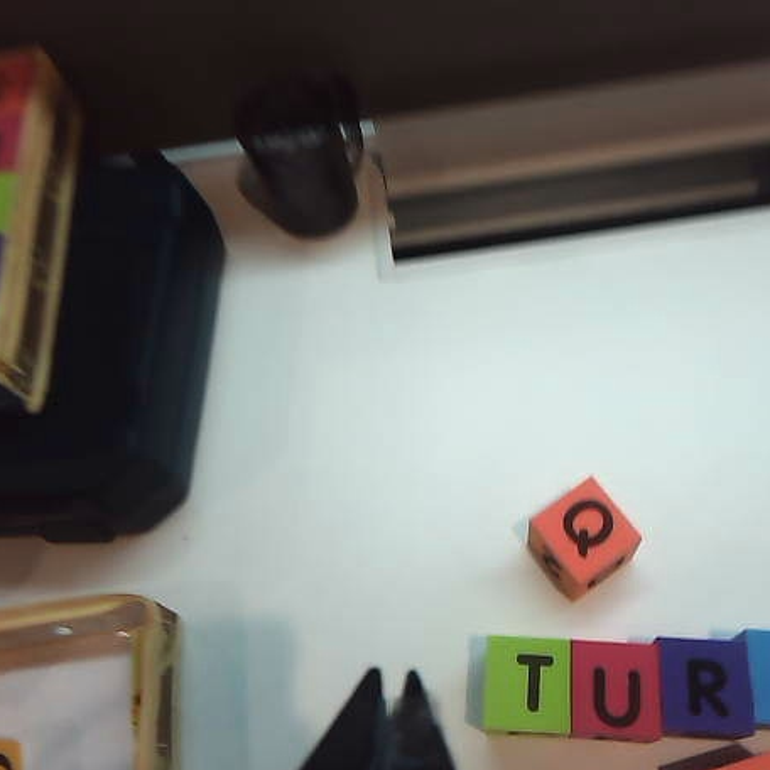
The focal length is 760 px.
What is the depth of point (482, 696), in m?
0.489
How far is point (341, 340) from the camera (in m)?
0.607
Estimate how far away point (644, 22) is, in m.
0.597
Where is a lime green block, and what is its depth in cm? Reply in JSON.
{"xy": [527, 671], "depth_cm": 44.6}
